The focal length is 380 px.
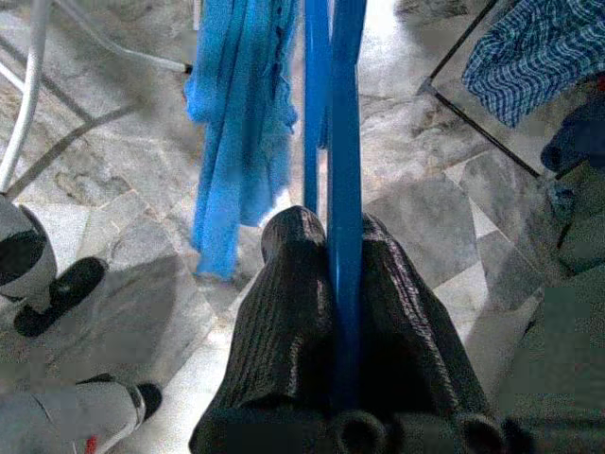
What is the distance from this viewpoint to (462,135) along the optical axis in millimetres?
1176

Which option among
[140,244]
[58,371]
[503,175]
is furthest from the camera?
[503,175]

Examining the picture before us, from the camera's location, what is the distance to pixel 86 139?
84.8 cm

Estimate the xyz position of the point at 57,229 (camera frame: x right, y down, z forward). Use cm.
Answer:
(-50.8, 0.8, 78.1)

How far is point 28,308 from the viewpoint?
68.8 cm

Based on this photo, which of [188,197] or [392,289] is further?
[188,197]

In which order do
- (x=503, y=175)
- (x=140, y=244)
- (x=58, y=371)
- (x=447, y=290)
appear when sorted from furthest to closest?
(x=503, y=175) > (x=447, y=290) > (x=140, y=244) > (x=58, y=371)

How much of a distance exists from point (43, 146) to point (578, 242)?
1323mm

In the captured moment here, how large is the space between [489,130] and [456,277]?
523 mm

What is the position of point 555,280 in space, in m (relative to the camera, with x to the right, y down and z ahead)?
(0.706, 0.154, 1.064)

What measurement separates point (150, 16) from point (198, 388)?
36.18 inches

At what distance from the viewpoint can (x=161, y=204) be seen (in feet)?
2.79

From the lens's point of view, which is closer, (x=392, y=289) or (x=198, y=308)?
(x=392, y=289)

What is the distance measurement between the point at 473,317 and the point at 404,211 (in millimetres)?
321

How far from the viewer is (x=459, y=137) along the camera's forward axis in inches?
46.05

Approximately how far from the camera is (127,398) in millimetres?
414

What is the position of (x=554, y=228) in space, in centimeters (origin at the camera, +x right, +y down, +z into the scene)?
(74.9, 0.9, 113.3)

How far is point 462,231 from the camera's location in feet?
3.46

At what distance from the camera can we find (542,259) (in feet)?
3.54

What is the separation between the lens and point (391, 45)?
120.8cm

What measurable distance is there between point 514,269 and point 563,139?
0.51m

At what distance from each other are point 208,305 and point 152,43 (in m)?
0.68

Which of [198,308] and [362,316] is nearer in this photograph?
[362,316]
